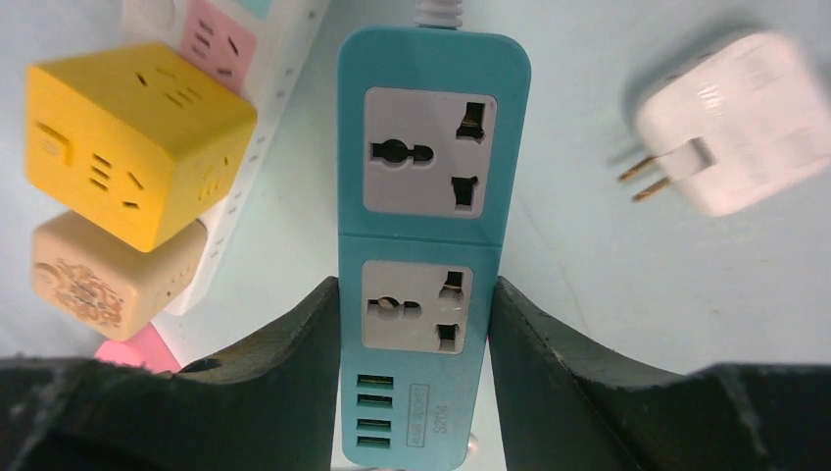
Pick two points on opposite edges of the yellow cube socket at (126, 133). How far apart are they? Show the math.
Physical size ≈ 8.1 cm
Edge pixels: (77, 211), (176, 54)
Size in pixels = √((176 - 77)² + (211 - 54)²) = 186 px
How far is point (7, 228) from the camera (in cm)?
35.0
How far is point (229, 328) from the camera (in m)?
0.338
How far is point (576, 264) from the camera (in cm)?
23.1
